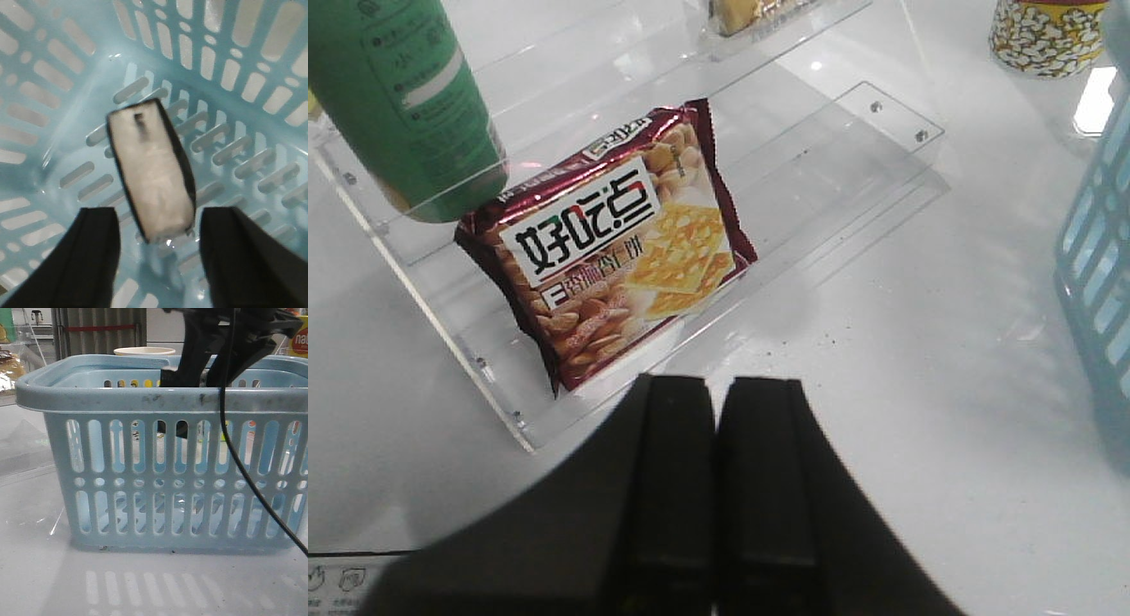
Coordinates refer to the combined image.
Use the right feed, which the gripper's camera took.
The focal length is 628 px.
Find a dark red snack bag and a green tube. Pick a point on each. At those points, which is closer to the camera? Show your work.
Dark red snack bag: at (614, 250), depth ≈ 33.3 cm
Green tube: at (404, 105), depth ≈ 27.2 cm
Comparison: 27.2 < 33.3
Answer: green tube
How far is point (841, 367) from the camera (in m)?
0.382
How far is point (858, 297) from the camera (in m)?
0.411
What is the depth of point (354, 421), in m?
0.381
